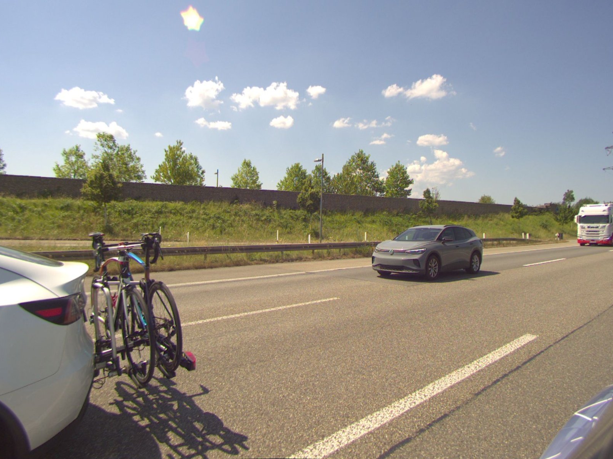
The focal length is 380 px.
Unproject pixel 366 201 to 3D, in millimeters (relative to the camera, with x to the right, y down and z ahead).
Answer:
(7672, -3436, 49684)

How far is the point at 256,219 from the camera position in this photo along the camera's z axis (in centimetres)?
3805

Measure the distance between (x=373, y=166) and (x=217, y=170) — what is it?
25.5m

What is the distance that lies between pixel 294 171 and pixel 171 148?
3792 centimetres

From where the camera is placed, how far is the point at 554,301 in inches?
320

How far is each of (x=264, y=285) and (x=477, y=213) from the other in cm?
6049

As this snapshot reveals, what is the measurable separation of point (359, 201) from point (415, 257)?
38248 millimetres

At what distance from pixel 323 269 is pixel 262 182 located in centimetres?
5545

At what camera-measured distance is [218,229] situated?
112 feet

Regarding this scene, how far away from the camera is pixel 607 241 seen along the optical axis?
36033mm

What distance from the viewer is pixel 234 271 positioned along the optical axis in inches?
503

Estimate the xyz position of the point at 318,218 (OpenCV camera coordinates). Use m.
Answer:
(1.26, -1.24, 43.03)

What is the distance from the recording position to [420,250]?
445 inches

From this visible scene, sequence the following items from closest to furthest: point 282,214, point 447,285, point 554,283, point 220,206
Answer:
point 447,285 → point 554,283 → point 220,206 → point 282,214

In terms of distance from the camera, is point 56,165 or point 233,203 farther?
point 56,165

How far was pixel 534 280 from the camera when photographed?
11115 mm

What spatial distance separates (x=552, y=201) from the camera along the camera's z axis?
82.8 m

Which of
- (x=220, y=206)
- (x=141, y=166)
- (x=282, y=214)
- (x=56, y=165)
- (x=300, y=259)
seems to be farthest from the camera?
(x=141, y=166)

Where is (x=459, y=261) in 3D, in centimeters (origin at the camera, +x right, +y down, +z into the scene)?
(484, 96, 1240)

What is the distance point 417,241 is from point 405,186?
55482 millimetres

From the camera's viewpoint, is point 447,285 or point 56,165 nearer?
point 447,285

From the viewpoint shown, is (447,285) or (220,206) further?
(220,206)

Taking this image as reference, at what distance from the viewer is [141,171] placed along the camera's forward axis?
189 feet
